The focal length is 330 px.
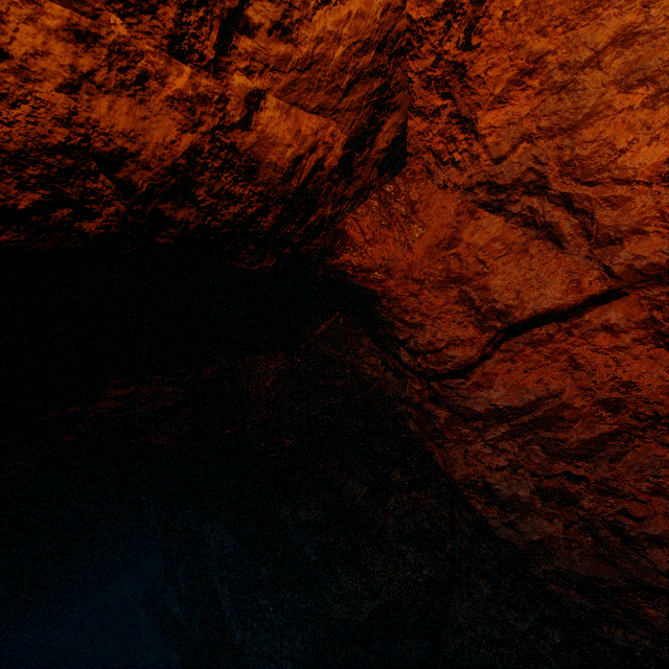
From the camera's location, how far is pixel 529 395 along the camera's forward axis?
172cm

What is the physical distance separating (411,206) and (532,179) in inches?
24.1

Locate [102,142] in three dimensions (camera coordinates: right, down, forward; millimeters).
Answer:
(-778, -645, 1124)

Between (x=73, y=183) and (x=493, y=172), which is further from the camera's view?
(x=493, y=172)

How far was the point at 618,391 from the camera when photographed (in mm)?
1499

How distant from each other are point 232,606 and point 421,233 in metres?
5.53

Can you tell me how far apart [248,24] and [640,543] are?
275 centimetres

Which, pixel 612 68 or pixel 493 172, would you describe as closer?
pixel 612 68

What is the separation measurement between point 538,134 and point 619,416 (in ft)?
4.39

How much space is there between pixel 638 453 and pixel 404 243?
1.50 m

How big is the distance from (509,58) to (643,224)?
0.90 metres

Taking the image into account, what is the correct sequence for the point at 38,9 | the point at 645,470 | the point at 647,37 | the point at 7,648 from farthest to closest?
1. the point at 7,648
2. the point at 645,470
3. the point at 647,37
4. the point at 38,9

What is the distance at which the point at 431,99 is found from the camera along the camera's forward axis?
1666 mm

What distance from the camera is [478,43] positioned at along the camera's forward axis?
1419 mm

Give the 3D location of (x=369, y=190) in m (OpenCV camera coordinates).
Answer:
(0.20, -0.84, 1.94)

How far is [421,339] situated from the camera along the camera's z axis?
2045 mm

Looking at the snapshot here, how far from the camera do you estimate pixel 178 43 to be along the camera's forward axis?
3.64 feet

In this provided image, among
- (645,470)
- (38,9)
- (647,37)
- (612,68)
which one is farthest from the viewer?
(645,470)

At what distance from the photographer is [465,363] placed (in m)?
1.91

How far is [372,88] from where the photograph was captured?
154 centimetres

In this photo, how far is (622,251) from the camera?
1.42 m

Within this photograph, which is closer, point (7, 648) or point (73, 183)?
point (73, 183)

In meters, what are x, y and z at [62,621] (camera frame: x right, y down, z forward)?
(-4.80, 5.06, 5.90)
